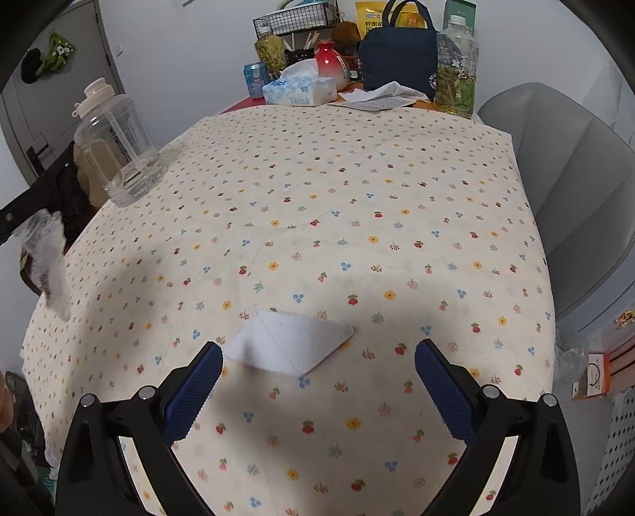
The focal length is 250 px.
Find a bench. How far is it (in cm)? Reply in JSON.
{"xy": [357, 167], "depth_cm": 25.7}
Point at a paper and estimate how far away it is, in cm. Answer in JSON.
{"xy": [294, 343], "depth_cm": 13.8}
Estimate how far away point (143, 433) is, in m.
0.043
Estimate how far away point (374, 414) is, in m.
0.121
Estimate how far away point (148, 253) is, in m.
0.224
